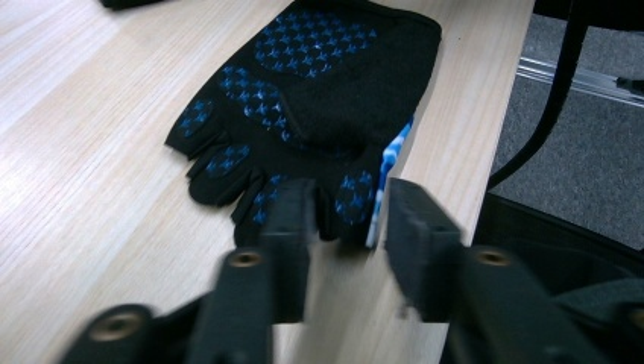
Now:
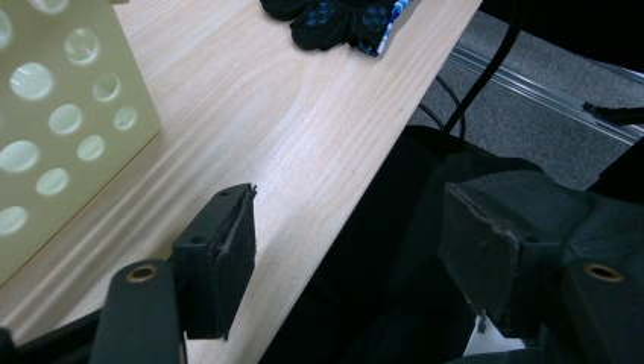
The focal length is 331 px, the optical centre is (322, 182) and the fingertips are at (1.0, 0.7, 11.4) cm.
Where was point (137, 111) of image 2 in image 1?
out of view
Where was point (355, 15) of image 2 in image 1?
[326, 196]
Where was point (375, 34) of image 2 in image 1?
[359, 226]
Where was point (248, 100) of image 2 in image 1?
out of view
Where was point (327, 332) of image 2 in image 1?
out of view
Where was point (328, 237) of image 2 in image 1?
out of view
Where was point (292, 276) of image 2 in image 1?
out of view
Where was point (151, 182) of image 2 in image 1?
out of view
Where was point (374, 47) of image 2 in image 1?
[360, 241]
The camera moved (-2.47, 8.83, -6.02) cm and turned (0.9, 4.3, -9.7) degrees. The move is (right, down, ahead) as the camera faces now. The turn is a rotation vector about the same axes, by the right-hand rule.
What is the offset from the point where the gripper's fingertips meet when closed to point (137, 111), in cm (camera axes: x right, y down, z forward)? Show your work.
Match in image 1: out of view, so can't triangulate
Depth by eye ~ 12.0 cm
Right of the camera = (x - centre x) * depth / focal length = (137 - 322) * 12.0 / 331 = -6.7 cm
Down from the camera = (y - centre y) * depth / focal length = (111 - 182) * 12.0 / 331 = -2.6 cm
Offset = (right, down, depth) - fingertips = (-6.7, -2.6, 12.0) - (1.0, 0.7, 11.4) = (-7.7, -3.3, 0.6) cm
Between the fingers? no
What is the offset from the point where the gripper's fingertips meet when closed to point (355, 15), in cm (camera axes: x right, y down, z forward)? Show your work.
Match in image 1: (326, 196)
Lens distortion: small
Corrected for the turn = (326, 196) rotated by (-0.9, -4.3, 9.7) degrees = (298, 200)
Parallax in y = 200 - 15 = 185 px
Pixels from centre = 200 - 182 = 18 px
Depth = (focal length * move down - pixels from centre * move ahead) / parallax = (331 * 8.83 - 18 * (-6.02)) / 185 = (2922.73 - (-108.36)) / 185 = 3031.09 / 185 = 16.4 cm
Right of the camera = (x - centre x) * depth / focal length = (355 - 322) * 16.4 / 331 = 1.6 cm
Down from the camera = (y - centre y) * depth / focal length = (15 - 182) * 16.4 / 331 = -8.3 cm
Offset = (right, down, depth) - fingertips = (1.6, -8.3, 16.4) - (1.0, 0.7, 11.4) = (0.6, -9.0, 5.0) cm
Between the fingers? no
